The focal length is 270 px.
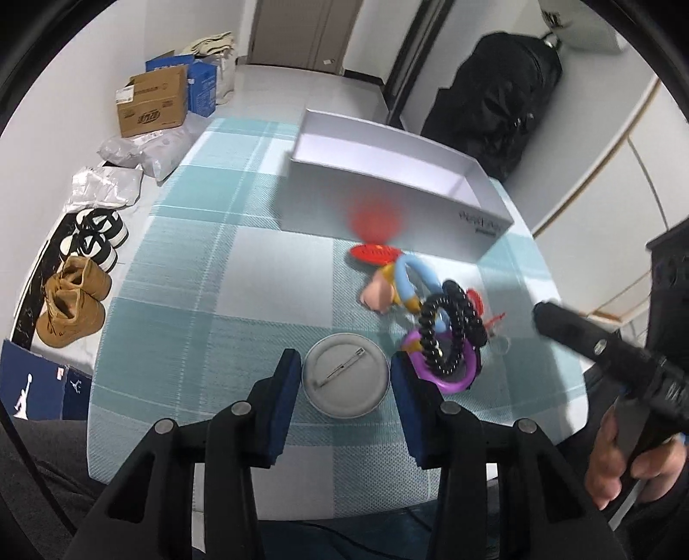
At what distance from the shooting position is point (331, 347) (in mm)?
130

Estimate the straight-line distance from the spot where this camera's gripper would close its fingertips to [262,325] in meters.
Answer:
0.06

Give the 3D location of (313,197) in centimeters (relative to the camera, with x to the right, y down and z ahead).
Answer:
(-2.0, -6.4, 16.7)

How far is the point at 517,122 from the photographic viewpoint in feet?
1.14

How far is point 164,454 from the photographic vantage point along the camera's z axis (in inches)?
2.03

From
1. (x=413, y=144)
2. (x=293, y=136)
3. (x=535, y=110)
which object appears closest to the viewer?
(x=413, y=144)

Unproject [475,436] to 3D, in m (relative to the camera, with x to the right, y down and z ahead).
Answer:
(0.038, 0.041, 0.061)

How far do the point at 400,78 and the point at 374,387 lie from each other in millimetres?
2153

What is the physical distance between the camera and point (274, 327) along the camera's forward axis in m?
0.15

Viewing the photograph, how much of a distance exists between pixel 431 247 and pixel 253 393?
18.0 cm

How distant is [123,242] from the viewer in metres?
0.57

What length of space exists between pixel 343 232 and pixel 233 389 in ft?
0.44

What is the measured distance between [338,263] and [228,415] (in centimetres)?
13.7

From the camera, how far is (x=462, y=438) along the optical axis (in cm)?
6.1

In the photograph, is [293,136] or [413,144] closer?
[413,144]

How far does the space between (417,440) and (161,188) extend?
0.98 meters

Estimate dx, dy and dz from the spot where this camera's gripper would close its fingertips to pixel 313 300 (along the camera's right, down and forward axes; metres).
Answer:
(-0.020, -0.031, 0.040)

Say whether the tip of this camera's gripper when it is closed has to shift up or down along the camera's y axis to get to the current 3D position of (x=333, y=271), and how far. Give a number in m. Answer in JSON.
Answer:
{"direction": "up", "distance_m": 0.051}

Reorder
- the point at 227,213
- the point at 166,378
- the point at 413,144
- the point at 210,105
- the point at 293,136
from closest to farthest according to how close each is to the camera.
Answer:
the point at 166,378 < the point at 227,213 < the point at 413,144 < the point at 293,136 < the point at 210,105

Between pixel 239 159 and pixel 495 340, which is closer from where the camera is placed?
pixel 495 340

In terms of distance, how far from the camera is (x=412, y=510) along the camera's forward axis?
11.5cm

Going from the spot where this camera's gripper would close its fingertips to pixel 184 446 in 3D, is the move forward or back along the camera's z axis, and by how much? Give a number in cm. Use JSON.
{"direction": "back", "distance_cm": 6.9}

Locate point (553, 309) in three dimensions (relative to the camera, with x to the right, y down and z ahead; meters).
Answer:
(0.097, 0.007, 0.095)

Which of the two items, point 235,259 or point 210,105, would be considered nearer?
point 235,259

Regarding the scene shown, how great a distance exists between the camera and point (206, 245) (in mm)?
168

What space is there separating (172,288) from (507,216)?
0.852 ft

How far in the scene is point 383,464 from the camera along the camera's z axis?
0.13 m
